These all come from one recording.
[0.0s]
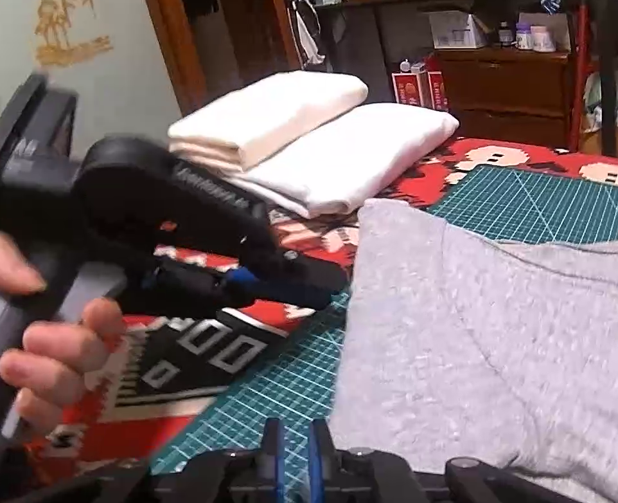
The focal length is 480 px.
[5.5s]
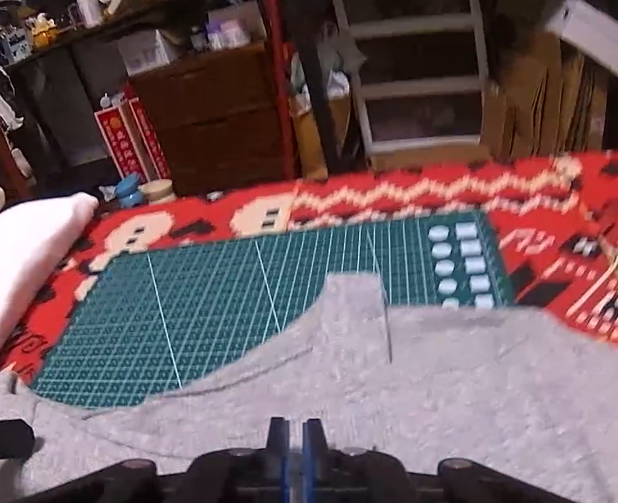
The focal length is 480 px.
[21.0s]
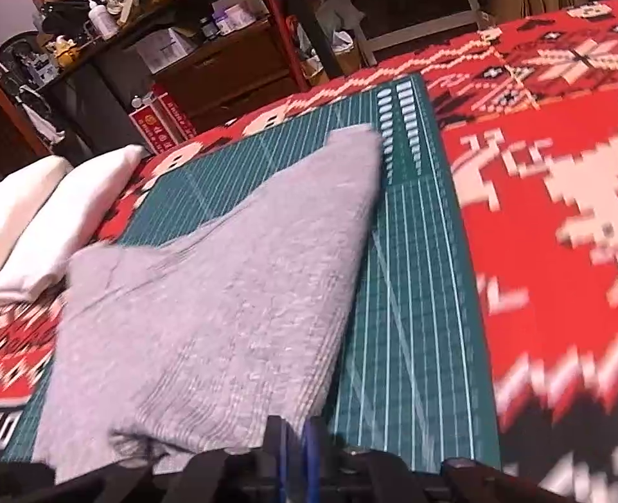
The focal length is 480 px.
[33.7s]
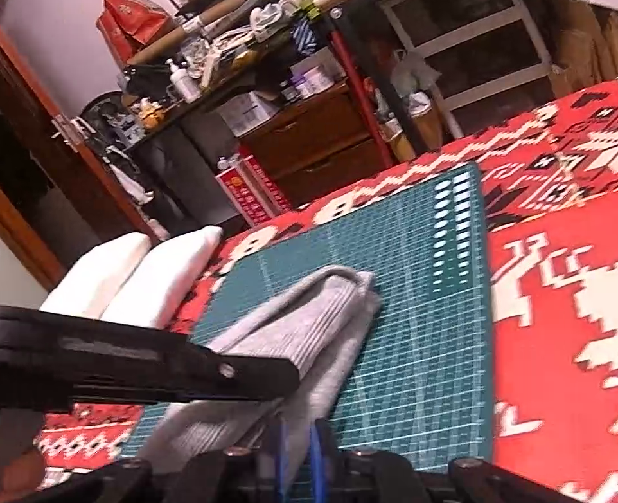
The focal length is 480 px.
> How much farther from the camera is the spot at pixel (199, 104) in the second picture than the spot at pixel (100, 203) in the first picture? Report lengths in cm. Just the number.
131.8
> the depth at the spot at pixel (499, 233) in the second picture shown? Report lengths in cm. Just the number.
30.7
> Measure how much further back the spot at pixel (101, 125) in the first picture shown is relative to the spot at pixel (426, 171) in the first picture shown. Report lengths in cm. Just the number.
107.1
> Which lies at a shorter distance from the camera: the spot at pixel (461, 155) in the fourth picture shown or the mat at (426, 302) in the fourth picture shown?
mat at (426, 302) in the fourth picture shown
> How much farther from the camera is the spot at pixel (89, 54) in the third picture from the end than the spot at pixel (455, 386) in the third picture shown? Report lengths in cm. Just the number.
170.0
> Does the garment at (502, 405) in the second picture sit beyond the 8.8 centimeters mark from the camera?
Yes
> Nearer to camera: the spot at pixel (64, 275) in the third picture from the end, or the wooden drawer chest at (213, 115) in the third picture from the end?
spot at pixel (64, 275) in the third picture from the end
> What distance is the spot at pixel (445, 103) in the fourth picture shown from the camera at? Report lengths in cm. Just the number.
162.9
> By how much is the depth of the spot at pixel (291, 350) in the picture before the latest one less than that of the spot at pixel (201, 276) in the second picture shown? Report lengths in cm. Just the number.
14.2
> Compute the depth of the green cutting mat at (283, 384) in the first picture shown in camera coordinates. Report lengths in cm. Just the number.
24.8
